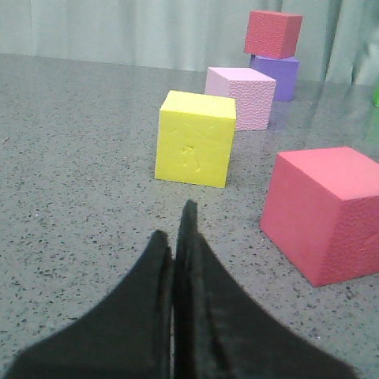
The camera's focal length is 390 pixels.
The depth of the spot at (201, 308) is 8.0 cm.
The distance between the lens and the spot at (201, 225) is 27.3 cm.
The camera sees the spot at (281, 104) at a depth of 58.0 cm.
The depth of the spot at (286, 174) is 24.3 cm.
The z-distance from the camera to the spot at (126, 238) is 25.1 cm.
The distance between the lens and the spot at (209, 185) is 32.5 cm.
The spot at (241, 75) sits 44.6 cm from the camera.
